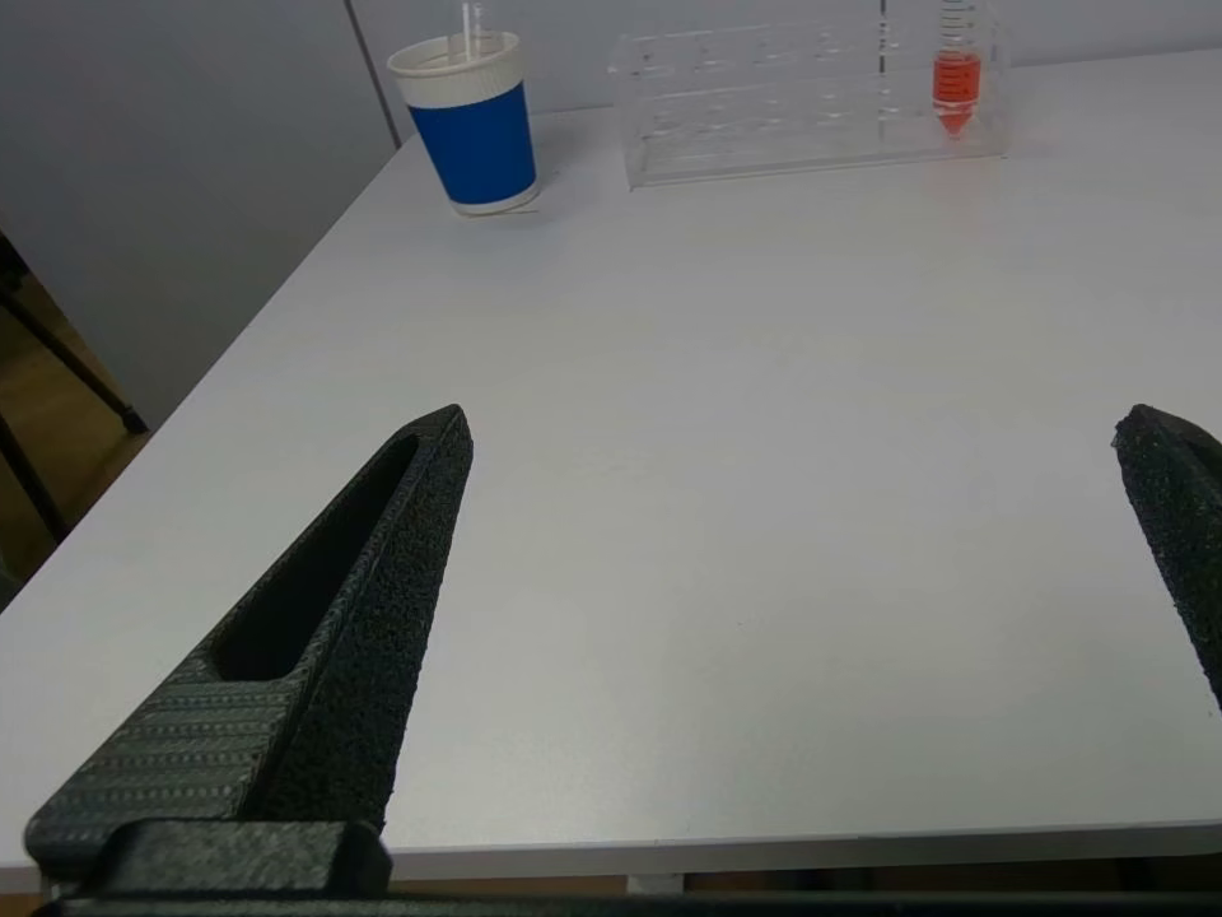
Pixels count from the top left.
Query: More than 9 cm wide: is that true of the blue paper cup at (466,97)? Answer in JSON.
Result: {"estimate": false}
